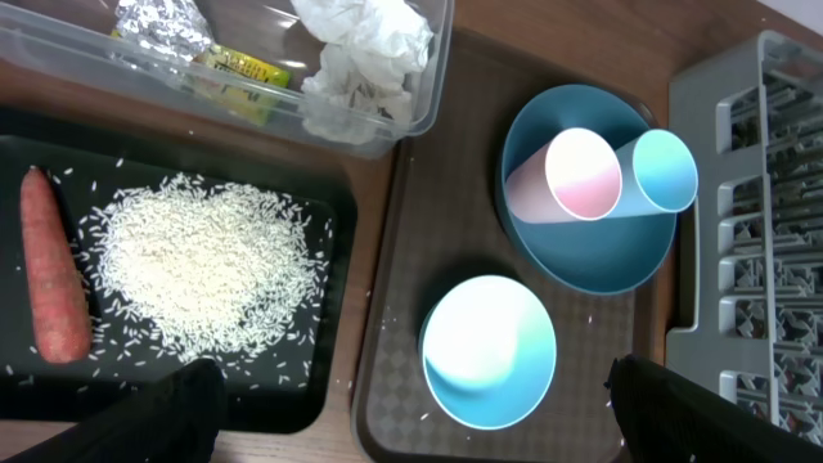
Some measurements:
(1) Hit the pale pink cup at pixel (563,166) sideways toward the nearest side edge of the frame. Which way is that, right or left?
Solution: Right
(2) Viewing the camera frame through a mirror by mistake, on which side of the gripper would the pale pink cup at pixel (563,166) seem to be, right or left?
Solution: Left
